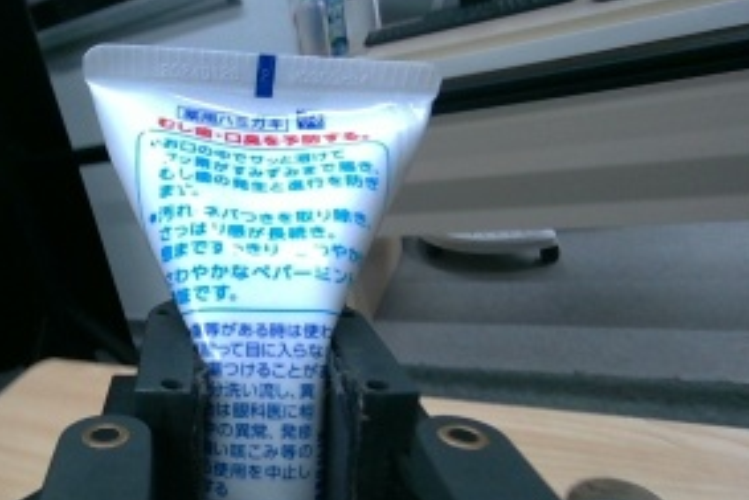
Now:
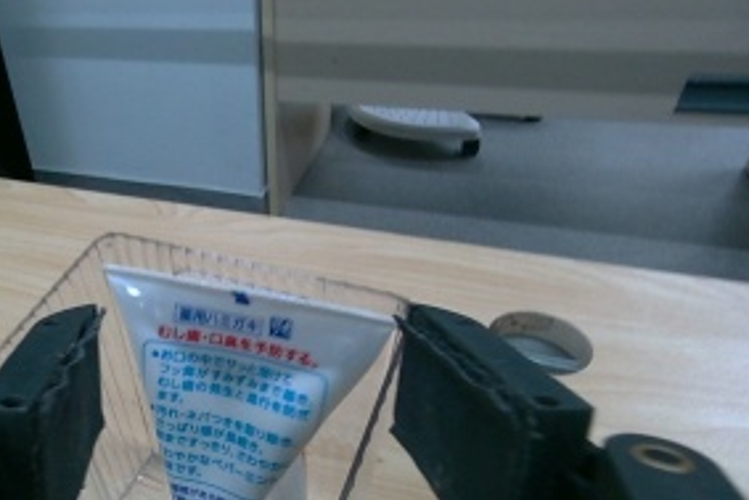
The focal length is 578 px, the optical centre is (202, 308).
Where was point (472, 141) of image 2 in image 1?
[550, 248]
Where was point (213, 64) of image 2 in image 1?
hidden
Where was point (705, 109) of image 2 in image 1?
out of view
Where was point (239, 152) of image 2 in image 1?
hidden
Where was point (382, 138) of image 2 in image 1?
[457, 254]
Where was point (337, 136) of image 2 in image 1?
[411, 257]
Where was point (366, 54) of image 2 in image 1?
[426, 189]
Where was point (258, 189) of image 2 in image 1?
hidden
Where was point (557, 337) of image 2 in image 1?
out of view
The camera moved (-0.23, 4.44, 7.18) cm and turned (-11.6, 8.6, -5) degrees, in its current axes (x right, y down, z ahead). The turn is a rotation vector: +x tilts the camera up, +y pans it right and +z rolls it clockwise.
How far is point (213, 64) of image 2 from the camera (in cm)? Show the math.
Same point in image 1: hidden, so can't triangulate
Depth by eye: about 133.5 cm
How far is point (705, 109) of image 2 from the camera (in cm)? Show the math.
Same point in image 1: out of view, so can't triangulate
Depth by eye: about 103.7 cm
